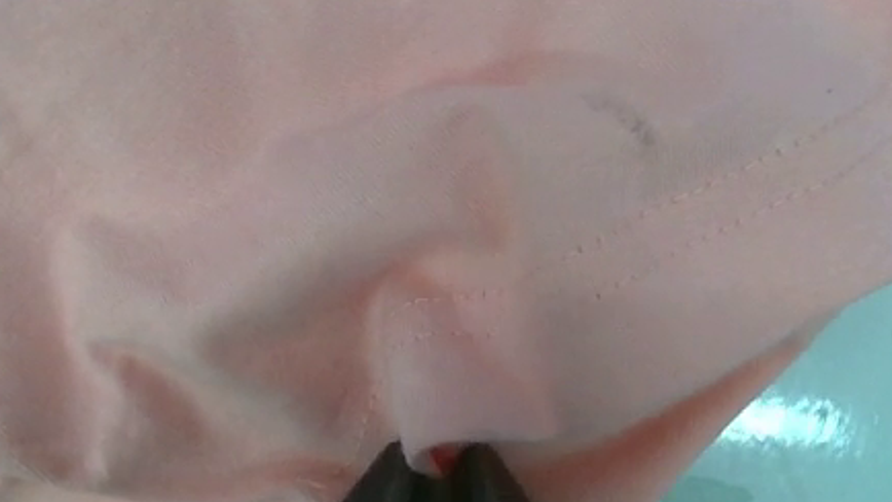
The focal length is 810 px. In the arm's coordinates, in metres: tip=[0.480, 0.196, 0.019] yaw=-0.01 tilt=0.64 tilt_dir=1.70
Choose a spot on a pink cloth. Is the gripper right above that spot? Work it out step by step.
Pink cloth: at (204, 177)
Where the gripper would land: (442, 450)
Gap right in the image ~ -0.048 m
Gap up in the image ~ 0.051 m
Image right, in the arm's axes = (cos(yaw), sin(yaw)) = (cos(-0.01), sin(-0.01)) = (1.000, -0.010)
Image up, in the arm's axes = (-sin(yaw), cos(yaw)) = (0.010, 1.000)
Move = gap right * image right + gap up * image up = -0.048 * (1.000, -0.010) + 0.051 * (0.010, 1.000) = (-0.047, 0.051) m
Goal = tip + move = (0.480, 0.196) + (-0.047, 0.051) = (0.433, 0.247) m
Distance to move = sqrt((-0.047)**2 + 0.051**2) = 0.069 m
Lined up (within 0.02 m)? 0.069 >= 0.02, so no
